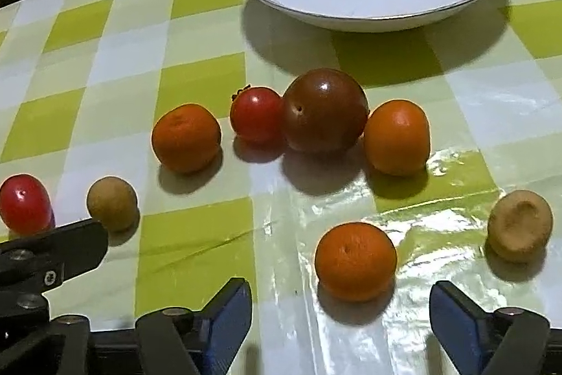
Is it false or true that the smaller tomato at (258,114) lies on the side of the orange at (355,261) opposite the left?

false

Suppose the picture is drawn on a screen starting at its top row. Which shows up first, the orange at (355,261) or the dark red fruit at (325,109)?

the dark red fruit

If the wrist camera were rolled a half turn about its viewing axis before the shot, which side of the orange at (355,261) would the smaller tomato at (258,114) appear on, left or right?

right

